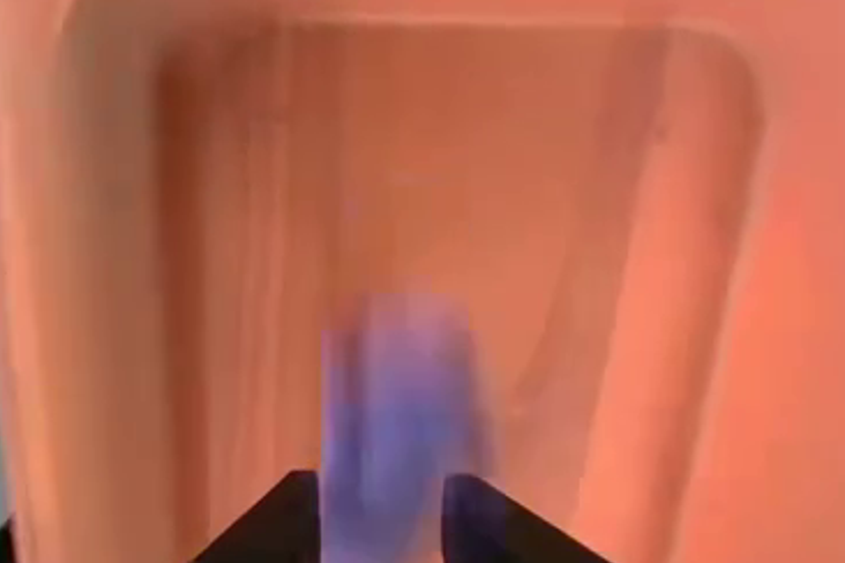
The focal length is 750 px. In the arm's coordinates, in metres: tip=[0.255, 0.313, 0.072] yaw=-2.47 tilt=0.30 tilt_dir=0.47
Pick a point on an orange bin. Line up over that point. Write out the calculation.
Orange bin: pixel (703, 160)
Spot straight below the gripper: (457, 386)
Offset right in the image ≈ 0.046 m
Offset up in the image ≈ 0.049 m
Image right, in the arm's axes = (cos(yaw), sin(yaw)) = (cos(-2.47), sin(-2.47)) = (-0.783, -0.622)
Image up, in the arm's axes = (-sin(yaw), cos(yaw)) = (0.622, -0.783)
Move = offset right × image right + offset up × image up = 0.046 × (-0.783, -0.622) + 0.049 × (0.622, -0.783) = (-0.006, -0.067) m
Goal = tip + move = (0.255, 0.313) + (-0.006, -0.067) = (0.249, 0.246) m
Distance to move = √((-0.006)² + (-0.067)²) = 0.067 m
Lined up to begin with (within 0.02 m)? 0.067 ≥ 0.02, so no
